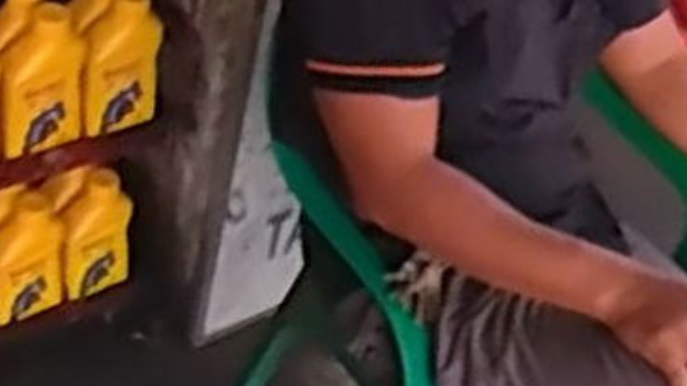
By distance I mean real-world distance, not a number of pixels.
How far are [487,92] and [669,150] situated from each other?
38.0 centimetres

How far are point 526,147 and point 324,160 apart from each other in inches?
8.79

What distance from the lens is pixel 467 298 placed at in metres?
1.303

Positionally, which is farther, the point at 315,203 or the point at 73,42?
the point at 73,42

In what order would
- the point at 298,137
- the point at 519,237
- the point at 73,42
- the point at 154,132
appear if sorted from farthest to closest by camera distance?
the point at 154,132 → the point at 73,42 → the point at 298,137 → the point at 519,237

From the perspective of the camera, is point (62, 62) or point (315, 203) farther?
point (62, 62)

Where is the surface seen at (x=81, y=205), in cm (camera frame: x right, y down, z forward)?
(-35.8, 1.6, 180.0)

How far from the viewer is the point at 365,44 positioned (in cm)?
127.0

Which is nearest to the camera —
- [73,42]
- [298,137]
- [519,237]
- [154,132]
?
[519,237]

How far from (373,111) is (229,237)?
2.267 feet

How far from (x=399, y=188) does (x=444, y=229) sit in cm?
5.7

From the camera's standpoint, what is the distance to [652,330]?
1167 millimetres

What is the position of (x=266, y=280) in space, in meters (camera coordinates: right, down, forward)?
(-0.113, 0.128, 1.957)

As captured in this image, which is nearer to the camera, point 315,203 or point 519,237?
point 519,237

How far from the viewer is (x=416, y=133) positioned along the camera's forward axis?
1250 millimetres

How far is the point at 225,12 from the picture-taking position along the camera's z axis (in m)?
1.664

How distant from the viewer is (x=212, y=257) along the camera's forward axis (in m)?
1.892

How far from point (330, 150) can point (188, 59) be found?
466 millimetres

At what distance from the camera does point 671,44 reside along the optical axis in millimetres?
1603

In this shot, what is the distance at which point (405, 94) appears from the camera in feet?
4.136

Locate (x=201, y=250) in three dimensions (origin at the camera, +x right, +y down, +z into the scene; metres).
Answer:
(-0.204, 0.082, 1.902)

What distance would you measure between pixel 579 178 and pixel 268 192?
0.557m

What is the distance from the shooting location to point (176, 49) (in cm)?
169.3
